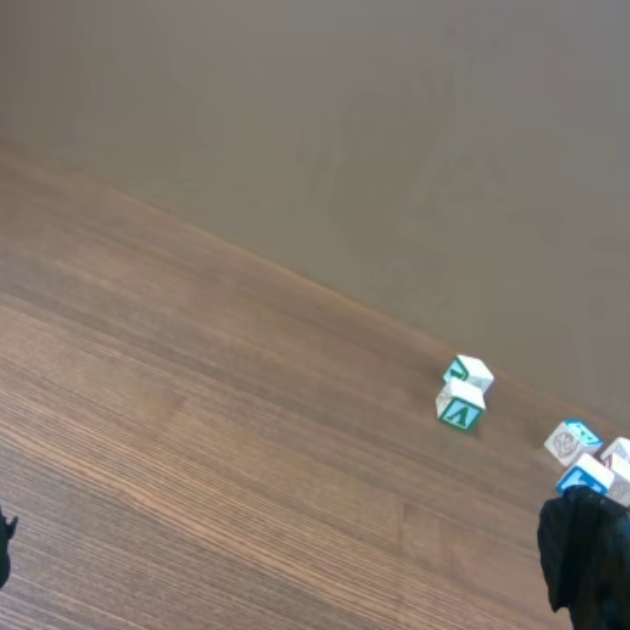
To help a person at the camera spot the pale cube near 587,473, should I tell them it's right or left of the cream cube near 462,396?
Right

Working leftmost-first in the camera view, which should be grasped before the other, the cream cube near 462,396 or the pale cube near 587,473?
The cream cube

